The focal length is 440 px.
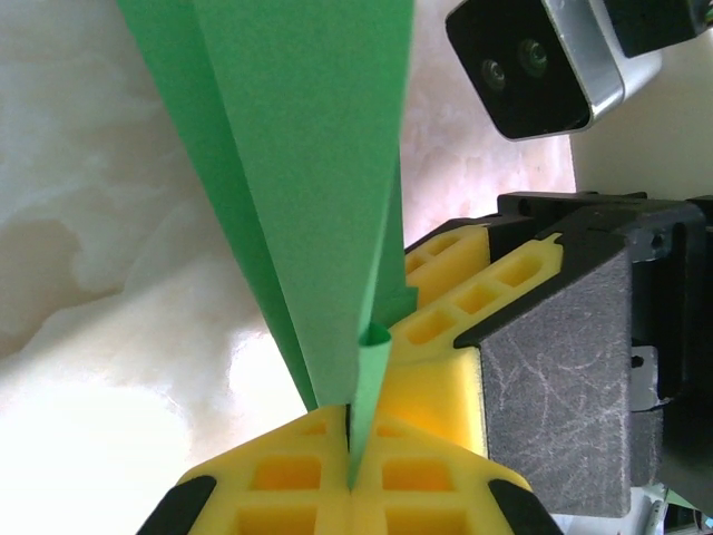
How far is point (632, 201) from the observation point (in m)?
0.105

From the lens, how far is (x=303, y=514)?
58 millimetres

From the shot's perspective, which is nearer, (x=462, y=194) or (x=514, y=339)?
(x=514, y=339)

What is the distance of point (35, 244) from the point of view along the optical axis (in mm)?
106

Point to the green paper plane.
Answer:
(312, 167)

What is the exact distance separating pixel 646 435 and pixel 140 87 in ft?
0.512

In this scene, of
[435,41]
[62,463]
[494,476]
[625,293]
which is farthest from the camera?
[435,41]

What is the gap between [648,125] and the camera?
113 mm

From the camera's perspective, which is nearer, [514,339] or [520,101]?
[514,339]

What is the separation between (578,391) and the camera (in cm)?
8.6

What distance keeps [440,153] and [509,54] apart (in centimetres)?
11.4

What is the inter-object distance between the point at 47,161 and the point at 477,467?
4.61 inches

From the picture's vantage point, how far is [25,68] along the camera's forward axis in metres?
0.103

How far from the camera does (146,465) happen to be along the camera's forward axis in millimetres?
129

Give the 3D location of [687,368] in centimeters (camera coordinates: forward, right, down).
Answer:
(9.8, 7.6, 2.2)

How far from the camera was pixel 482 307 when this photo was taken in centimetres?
9.6

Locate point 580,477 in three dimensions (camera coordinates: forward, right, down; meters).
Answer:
(0.090, 0.048, 0.043)

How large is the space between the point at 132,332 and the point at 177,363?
1.7 centimetres
